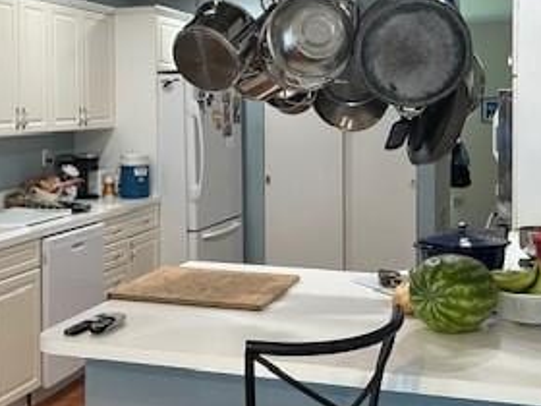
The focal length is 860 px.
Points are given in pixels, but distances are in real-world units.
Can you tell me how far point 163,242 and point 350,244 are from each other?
150cm

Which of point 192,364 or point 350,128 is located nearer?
point 192,364

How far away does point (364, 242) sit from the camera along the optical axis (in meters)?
6.36

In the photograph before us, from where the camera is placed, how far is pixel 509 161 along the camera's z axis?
183 inches

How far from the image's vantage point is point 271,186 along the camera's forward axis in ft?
21.3

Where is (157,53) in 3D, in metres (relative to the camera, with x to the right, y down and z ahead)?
(-0.72, -0.96, 5.40)

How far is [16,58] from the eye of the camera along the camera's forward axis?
14.9 feet

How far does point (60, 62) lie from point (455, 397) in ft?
11.7

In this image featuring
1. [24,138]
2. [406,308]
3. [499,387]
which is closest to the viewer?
[499,387]

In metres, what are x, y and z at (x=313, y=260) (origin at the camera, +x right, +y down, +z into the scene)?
(0.32, 0.42, 6.47)

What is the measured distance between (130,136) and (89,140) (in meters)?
0.31

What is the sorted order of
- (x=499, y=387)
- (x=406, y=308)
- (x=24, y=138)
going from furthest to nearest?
1. (x=24, y=138)
2. (x=406, y=308)
3. (x=499, y=387)

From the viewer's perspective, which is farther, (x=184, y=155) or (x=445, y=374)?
(x=184, y=155)

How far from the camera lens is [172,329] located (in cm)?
241

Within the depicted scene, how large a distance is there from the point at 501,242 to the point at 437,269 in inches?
14.0

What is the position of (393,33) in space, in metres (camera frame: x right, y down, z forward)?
(0.34, -0.47, 2.37)

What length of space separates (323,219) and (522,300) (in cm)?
402

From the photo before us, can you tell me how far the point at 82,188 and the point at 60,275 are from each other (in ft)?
3.52

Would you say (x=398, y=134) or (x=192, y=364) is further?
(x=398, y=134)

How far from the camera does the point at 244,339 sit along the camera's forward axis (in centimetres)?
231

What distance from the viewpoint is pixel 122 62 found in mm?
5477

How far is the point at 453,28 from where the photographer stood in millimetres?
2337

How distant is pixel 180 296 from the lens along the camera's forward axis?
2706 mm
